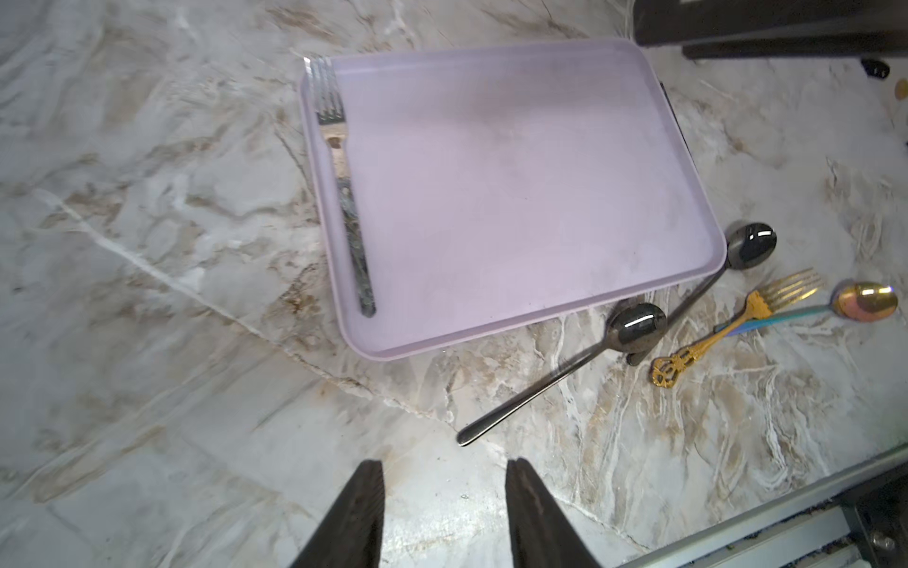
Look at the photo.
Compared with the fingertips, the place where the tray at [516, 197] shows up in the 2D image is higher.
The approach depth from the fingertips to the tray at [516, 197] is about 237 mm.
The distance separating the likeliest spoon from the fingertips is 193 mm.
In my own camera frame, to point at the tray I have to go up.
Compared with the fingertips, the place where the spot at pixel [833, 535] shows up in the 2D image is lower.
